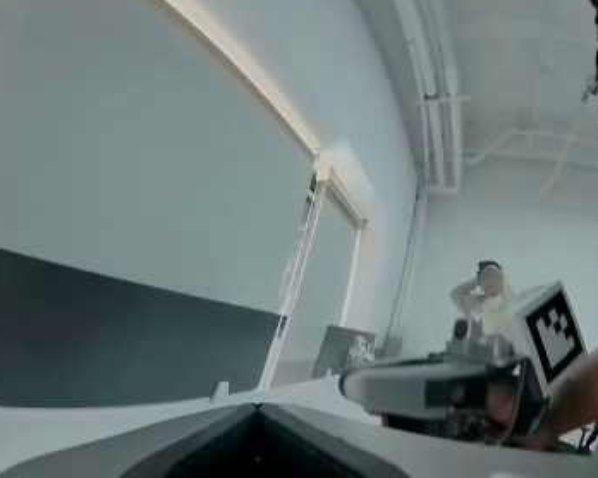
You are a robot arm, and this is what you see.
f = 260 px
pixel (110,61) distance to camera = 18.3 in
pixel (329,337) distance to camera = 40.8 in
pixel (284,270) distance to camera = 43.7 in
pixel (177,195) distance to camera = 25.8 in
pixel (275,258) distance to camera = 41.0 in
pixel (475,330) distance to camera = 7.6 in
